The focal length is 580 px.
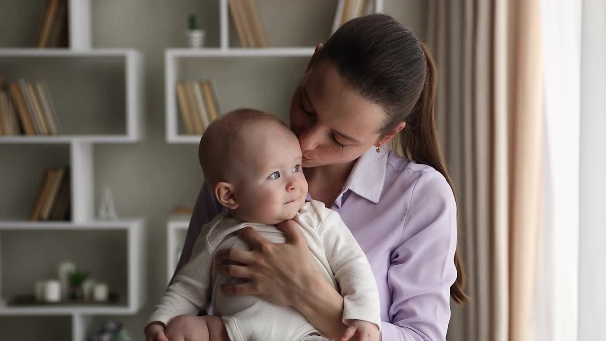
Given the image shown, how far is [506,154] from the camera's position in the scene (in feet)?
7.43

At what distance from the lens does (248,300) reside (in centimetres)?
119

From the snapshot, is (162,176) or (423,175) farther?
(162,176)

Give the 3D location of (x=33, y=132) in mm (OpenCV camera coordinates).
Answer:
(-1402, -198, 2990)

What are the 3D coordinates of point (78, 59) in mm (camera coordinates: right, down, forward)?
(-1236, -610, 3172)

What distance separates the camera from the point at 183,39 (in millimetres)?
3201

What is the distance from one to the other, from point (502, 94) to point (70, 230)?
241 centimetres

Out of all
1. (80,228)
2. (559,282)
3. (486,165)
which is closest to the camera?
(559,282)

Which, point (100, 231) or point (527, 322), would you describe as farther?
point (100, 231)

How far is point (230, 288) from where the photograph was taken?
1189mm

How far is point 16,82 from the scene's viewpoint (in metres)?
3.14

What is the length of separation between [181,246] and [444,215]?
208 centimetres

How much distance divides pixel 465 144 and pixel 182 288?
168cm

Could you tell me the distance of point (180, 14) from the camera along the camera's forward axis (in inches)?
126

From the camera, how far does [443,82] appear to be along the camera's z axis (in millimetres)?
2883

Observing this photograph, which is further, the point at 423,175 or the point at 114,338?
the point at 114,338

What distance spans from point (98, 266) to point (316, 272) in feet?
7.91

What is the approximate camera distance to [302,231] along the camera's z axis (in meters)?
1.25

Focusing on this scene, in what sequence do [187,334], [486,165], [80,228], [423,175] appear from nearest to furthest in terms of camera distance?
[187,334] < [423,175] < [486,165] < [80,228]

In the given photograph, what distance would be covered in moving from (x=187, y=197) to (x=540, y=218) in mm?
1936

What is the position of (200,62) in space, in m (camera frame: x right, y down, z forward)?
(-0.57, -0.60, 3.21)

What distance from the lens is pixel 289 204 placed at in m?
1.22

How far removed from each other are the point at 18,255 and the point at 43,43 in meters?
1.20
